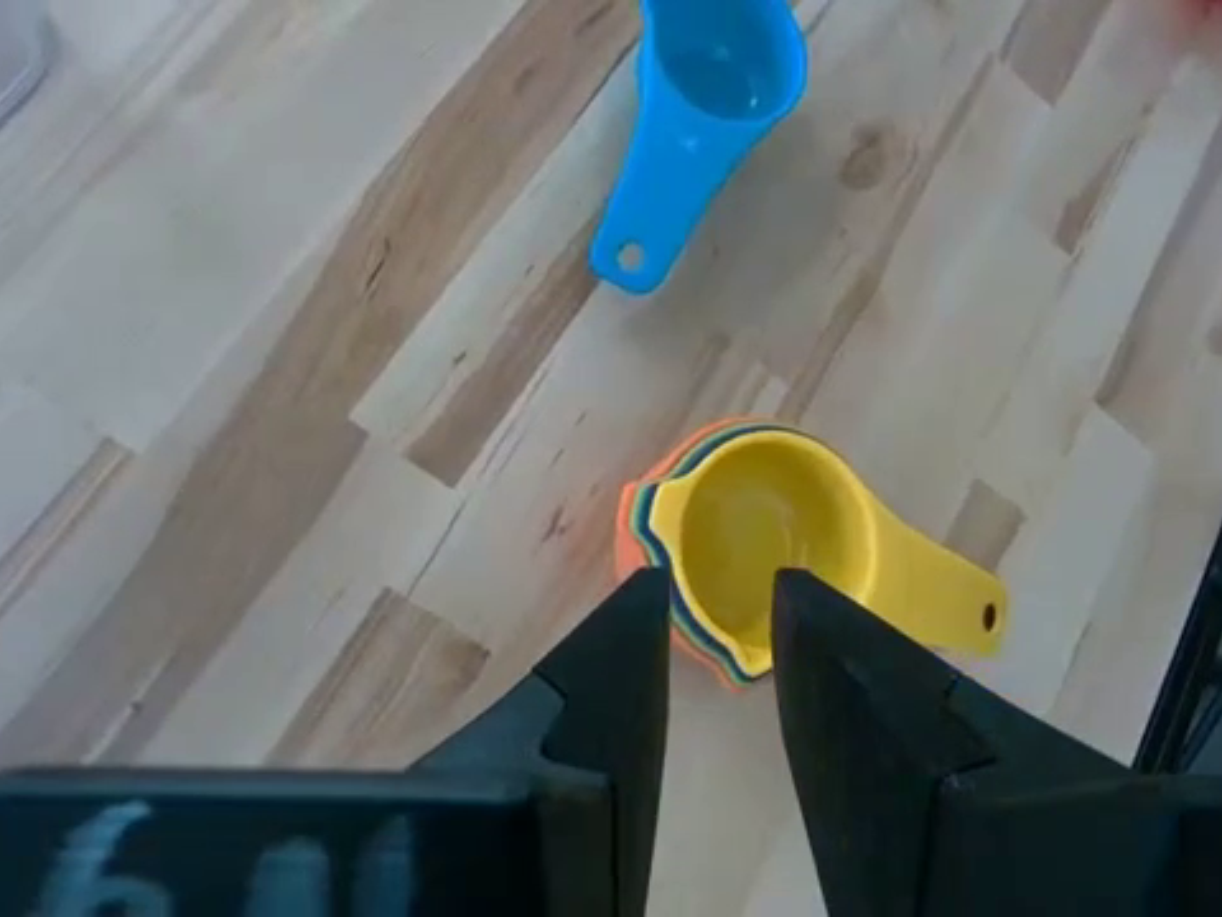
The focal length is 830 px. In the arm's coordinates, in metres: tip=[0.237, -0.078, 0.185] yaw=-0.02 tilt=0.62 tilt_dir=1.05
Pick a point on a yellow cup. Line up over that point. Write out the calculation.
Yellow cup: pixel (770, 508)
Where the gripper would land: (508, 616)
Error right in the picture ≈ 0.082 m
Error up in the picture ≈ 0.036 m
Picture right, in the arm's axes = (cos(yaw), sin(yaw)) = (cos(-0.02), sin(-0.02)) = (1.000, -0.020)
Picture up, in the arm's axes = (-sin(yaw), cos(yaw)) = (0.020, 1.000)
Move = error right * picture right + error up * picture up = 0.082 * (1.000, -0.020) + 0.036 * (0.020, 1.000) = (0.083, 0.034) m
Target = tip + move = (0.237, -0.078) + (0.083, 0.034) = (0.320, -0.044) m
Length of the move = sqrt(0.083^2 + 0.034^2) = 0.090 m
Lined up to begin with (within 0.02 m)? 0.090 >= 0.02, so no
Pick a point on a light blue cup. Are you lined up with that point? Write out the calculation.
Light blue cup: pixel (726, 49)
Where the gripper would land: (508, 616)
Error right in the picture ≈ 0.078 m
Error up in the picture ≈ 0.224 m
Picture right, in the arm's axes = (cos(yaw), sin(yaw)) = (cos(-0.02), sin(-0.02)) = (1.000, -0.020)
Picture up, in the arm's axes = (-sin(yaw), cos(yaw)) = (0.020, 1.000)
Move = error right * picture right + error up * picture up = 0.078 * (1.000, -0.020) + 0.224 * (0.020, 1.000) = (0.082, 0.222) m
Target = tip + move = (0.237, -0.078) + (0.082, 0.222) = (0.319, 0.144) m
Length of the move = sqrt(0.082^2 + 0.222^2) = 0.237 m
Lined up (within 0.02 m)? 0.237 >= 0.02, so no
